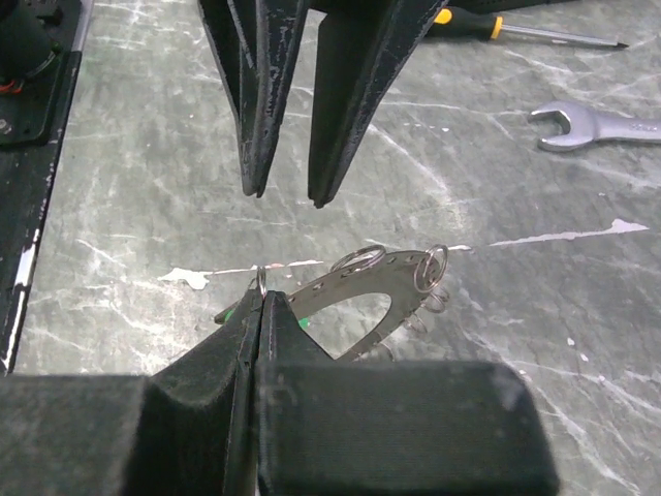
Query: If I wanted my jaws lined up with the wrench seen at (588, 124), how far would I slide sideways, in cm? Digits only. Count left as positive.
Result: -22.4
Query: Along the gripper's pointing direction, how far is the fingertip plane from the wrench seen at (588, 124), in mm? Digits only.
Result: 193
